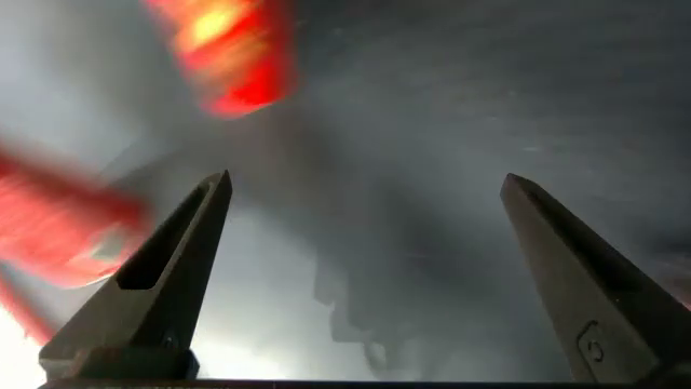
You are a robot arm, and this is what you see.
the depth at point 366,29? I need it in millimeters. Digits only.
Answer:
298
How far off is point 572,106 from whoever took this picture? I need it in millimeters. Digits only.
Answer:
272
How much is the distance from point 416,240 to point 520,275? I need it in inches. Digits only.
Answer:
3.3
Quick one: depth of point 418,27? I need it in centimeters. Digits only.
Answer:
28.9
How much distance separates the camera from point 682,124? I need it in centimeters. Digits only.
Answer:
25.8
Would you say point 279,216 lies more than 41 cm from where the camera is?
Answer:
no
